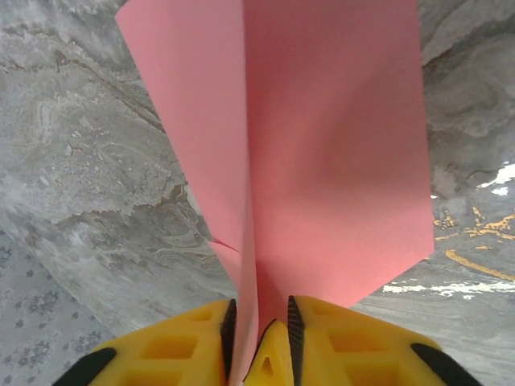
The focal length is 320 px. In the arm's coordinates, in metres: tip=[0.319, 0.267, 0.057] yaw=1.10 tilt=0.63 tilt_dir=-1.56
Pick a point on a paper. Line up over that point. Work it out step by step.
Paper: at (288, 102)
Spot straight below the gripper: (314, 234)
Gap right in the picture ≈ -0.015 m
Gap up in the picture ≈ 0.047 m
Picture right, in the arm's axes = (cos(yaw), sin(yaw)) = (cos(1.10), sin(1.10)) = (0.454, 0.891)
Picture up, in the arm's axes = (-sin(yaw), cos(yaw)) = (-0.891, 0.454)
Move = gap right * picture right + gap up * picture up = -0.015 * (0.454, 0.891) + 0.047 * (-0.891, 0.454) = (-0.049, 0.008) m
Target = tip + move = (0.319, 0.267) + (-0.049, 0.008) = (0.270, 0.275) m
Length of the move = sqrt((-0.049)^2 + 0.008^2) = 0.050 m
Lined up already (within 0.02 m)? 0.050 >= 0.02, so no
